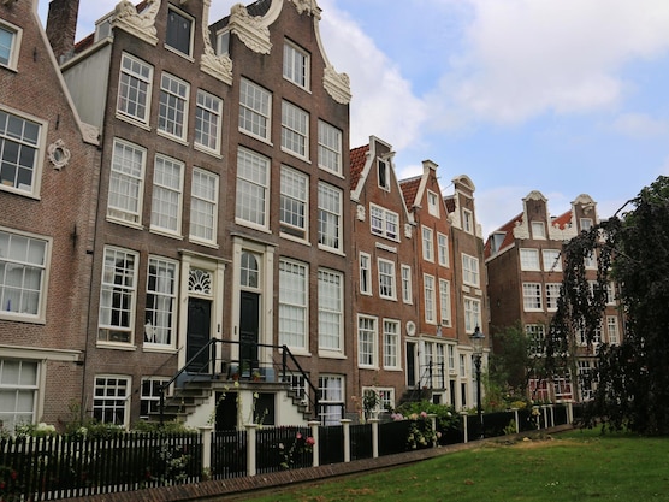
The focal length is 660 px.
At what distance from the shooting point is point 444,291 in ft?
123

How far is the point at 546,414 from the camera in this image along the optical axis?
96.5ft

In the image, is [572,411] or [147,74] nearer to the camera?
[147,74]

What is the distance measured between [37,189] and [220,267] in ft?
21.0

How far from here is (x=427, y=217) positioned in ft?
122

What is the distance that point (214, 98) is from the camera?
75.9 feet

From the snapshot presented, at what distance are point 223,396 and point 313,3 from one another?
18.3 metres

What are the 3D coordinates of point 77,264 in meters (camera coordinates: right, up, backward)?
(-7.07, -0.36, -18.09)

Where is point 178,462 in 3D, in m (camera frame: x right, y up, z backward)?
(-3.16, -4.29, -13.37)

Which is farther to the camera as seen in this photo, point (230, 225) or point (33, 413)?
point (230, 225)

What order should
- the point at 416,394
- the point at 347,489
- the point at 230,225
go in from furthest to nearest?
the point at 416,394
the point at 230,225
the point at 347,489

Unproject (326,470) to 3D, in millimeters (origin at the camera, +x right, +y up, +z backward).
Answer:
(-193, -5370, -16234)

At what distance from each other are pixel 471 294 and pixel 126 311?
2573 centimetres

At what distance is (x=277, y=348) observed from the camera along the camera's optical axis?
23779 mm

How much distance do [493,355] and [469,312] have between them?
24.4ft

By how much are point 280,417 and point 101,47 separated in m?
12.6

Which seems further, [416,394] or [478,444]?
[416,394]

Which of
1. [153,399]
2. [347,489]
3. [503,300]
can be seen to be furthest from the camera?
[503,300]

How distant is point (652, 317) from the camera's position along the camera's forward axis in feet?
70.8

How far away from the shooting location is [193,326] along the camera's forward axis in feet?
68.7

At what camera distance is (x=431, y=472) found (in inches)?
635

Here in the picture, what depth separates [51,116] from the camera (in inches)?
720

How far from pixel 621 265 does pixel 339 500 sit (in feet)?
49.7
